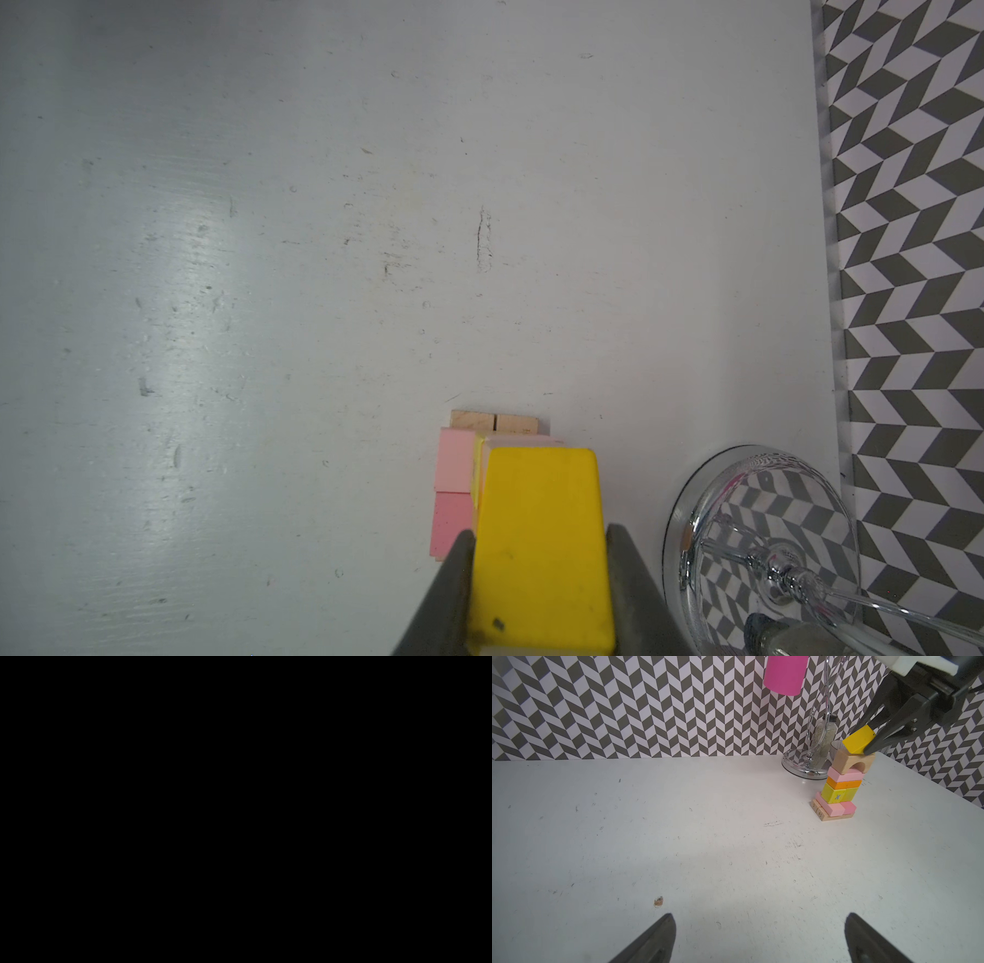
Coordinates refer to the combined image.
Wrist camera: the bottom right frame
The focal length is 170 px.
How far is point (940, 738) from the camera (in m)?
0.579
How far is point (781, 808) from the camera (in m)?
0.363
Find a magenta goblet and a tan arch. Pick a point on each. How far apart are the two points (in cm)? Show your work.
Magenta goblet: pixel (784, 674), depth: about 33.9 cm
Tan arch: pixel (842, 762), depth: about 29.6 cm
Offset in the image plane: about 20.0 cm
Depth offset = 33.9 - 29.6 = 4.3 cm
Distance = sqrt(offset in the image plane^2 + depth offset^2) = sqrt(20.0^2 + 4.3^2) = 20.5 cm
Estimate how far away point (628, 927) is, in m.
0.181
